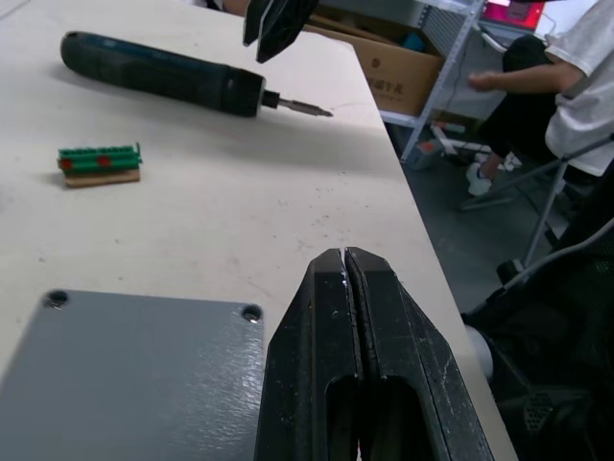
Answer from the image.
Operator: Find the depth of the point at <384, 234>. A rough figure will do.
Robot: 275 millimetres.
Operator: From this vantage point, how far off is the point at <174, 249>? A rough figure will do.
Robot: 218 millimetres.
Operator: Looking at this photo, what's the depth of the point at <201, 226>? A rough figure will do.
Robot: 237 millimetres.
Operator: What's the range from the camera to the point at <258, 83>? A rough figure will do.
Robot: 318 millimetres.
Operator: Who is nearer to the camera, the point at <417, 233> or the point at <49, 271>?
Robot: The point at <49, 271>.
Operator: Could you estimate how far the point at <162, 268> is from the camera? A rough figure will do.
Robot: 207 millimetres.
Operator: What's the distance between the point at <384, 234> and the point at <201, 226>? A rough figure will do.
Robot: 128 millimetres.
